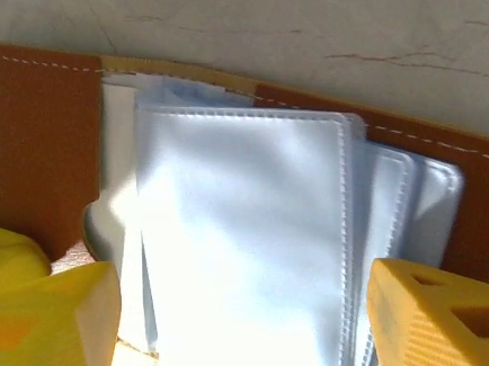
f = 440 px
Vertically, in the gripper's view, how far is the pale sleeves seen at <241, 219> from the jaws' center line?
0.7 cm up
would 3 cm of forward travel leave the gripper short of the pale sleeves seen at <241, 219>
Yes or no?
no
